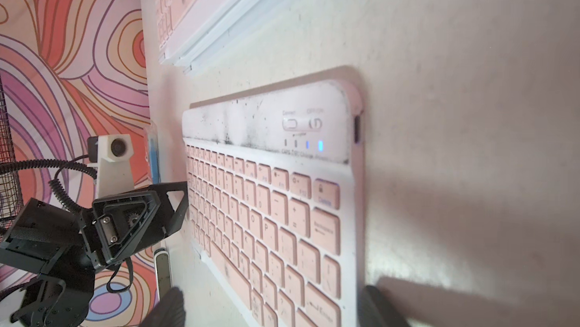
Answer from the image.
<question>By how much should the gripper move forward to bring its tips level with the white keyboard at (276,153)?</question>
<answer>0.063 metres</answer>
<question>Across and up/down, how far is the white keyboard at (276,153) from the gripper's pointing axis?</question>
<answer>0.002 metres right / 0.024 metres up</answer>
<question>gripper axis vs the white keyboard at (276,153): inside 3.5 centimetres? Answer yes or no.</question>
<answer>Yes</answer>
